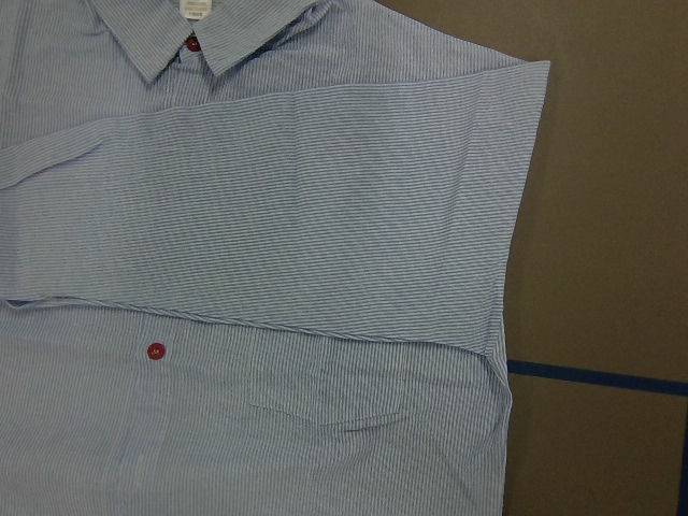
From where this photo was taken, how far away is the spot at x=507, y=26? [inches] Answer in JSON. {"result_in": 15}
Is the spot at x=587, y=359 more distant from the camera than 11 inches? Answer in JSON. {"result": true}
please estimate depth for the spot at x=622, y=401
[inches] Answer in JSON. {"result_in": 14}
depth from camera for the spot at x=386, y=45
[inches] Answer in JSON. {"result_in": 15}
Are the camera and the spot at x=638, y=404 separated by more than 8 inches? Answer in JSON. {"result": true}
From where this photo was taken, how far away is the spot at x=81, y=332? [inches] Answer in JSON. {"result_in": 15}
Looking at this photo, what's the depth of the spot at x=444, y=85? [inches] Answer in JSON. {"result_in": 15}
